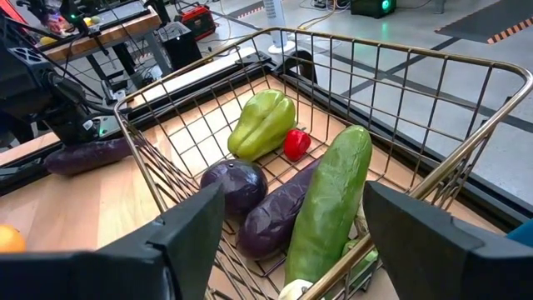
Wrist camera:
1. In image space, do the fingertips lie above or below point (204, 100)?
below
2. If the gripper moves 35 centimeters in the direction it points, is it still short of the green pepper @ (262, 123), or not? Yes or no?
no
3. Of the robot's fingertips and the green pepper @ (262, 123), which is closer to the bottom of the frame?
the robot's fingertips
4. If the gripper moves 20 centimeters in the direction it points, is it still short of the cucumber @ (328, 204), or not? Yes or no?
no
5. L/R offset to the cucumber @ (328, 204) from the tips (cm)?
3.6 right
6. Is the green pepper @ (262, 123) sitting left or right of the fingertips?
left
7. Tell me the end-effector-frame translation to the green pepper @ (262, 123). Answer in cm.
1.6 left, 2.9 down, 22.4 forward
